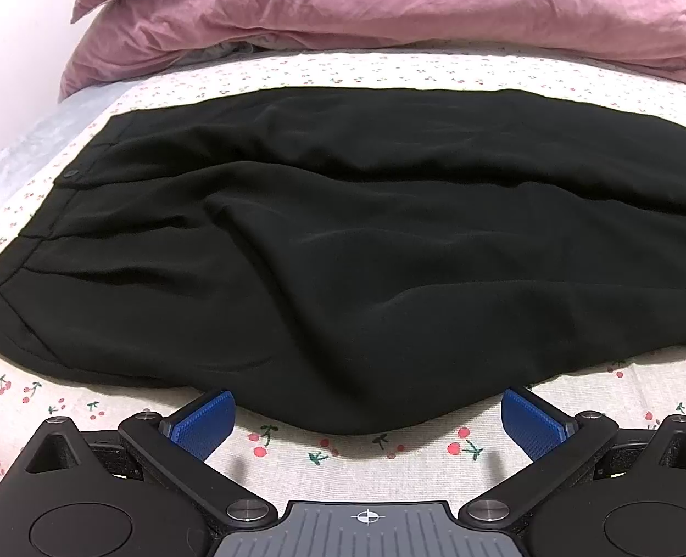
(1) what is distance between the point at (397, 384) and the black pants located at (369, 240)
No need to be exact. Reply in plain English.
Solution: About 0.10 m, straight-line.
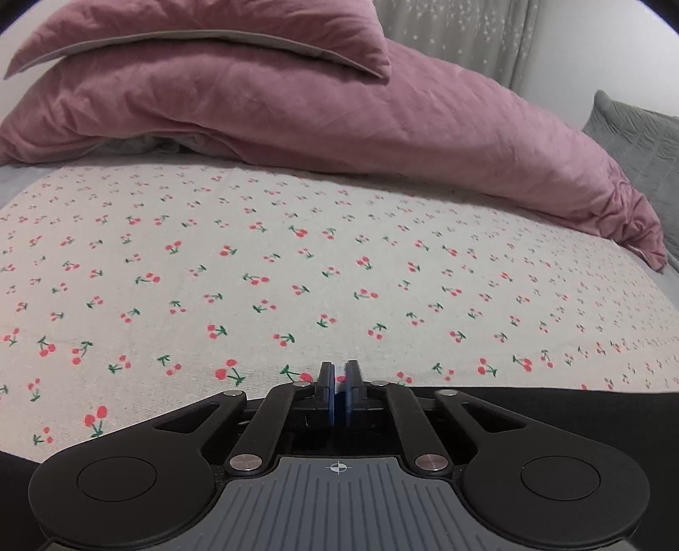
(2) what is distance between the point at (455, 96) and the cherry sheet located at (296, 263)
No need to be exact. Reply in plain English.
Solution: About 0.40 m, straight-line.
